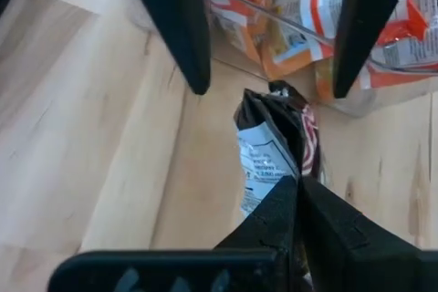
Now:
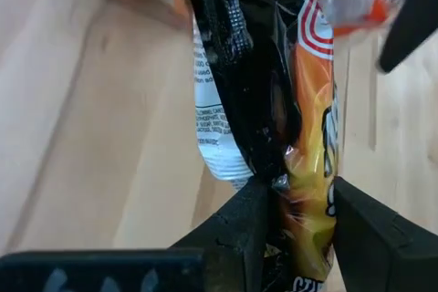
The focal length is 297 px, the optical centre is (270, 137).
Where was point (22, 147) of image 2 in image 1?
[141, 200]
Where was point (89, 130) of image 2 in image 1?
[192, 180]
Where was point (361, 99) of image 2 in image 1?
out of view
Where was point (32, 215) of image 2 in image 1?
hidden
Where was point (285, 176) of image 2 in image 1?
moved
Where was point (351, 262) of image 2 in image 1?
on the gripper
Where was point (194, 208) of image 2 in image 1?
hidden
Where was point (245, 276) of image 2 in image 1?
on the gripper
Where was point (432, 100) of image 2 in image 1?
out of view
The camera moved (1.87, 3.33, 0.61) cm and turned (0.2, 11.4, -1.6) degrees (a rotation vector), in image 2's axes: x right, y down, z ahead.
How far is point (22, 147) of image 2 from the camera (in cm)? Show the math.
Same point in image 1: (141, 200)
Lens distortion: small
With the camera's turn undone = (141, 200) rotated by (-0.2, -11.4, 1.6) degrees = (61, 204)
Disparity in y = 204 - 147 = 57 px
Pixels from centre = 204 - 137 = 67 px
Depth = (focal length * move down - pixels from centre * move ahead) / disparity = (297 * 3.33 - 67 * 0.61) / 57 = (989.01 - 40.87) / 57 = 948.14 / 57 = 16.6 cm
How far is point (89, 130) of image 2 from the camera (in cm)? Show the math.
Same point in image 1: (192, 180)
Lens distortion: small
With the camera's turn undone = (192, 180) rotated by (-0.2, -11.4, 1.6) degrees = (123, 181)
Disparity in y = 181 - 130 = 51 px
Pixels from centre = 181 - 137 = 44 px
Depth = (focal length * move down - pixels from centre * move ahead) / disparity = (297 * 3.33 - 44 * 0.61) / 51 = (989.01 - 26.84) / 51 = 962.17 / 51 = 18.9 cm
